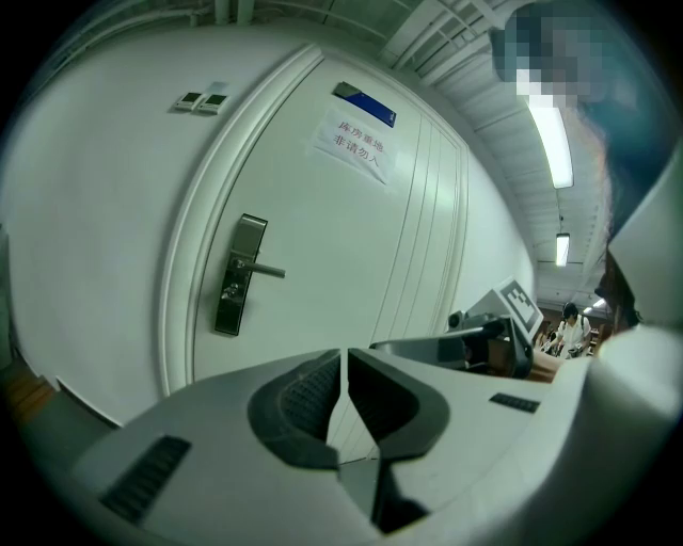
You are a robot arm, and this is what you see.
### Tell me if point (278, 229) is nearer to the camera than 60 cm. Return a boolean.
True

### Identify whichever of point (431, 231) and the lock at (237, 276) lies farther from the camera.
My answer is point (431, 231).

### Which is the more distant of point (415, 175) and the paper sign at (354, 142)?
Point (415, 175), I'd say.

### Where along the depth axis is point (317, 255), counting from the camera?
That's 46.5 cm.

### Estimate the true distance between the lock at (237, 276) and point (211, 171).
I'd say 30.4 cm.

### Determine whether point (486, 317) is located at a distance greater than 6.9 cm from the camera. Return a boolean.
True

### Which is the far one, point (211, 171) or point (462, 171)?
Farther: point (462, 171)

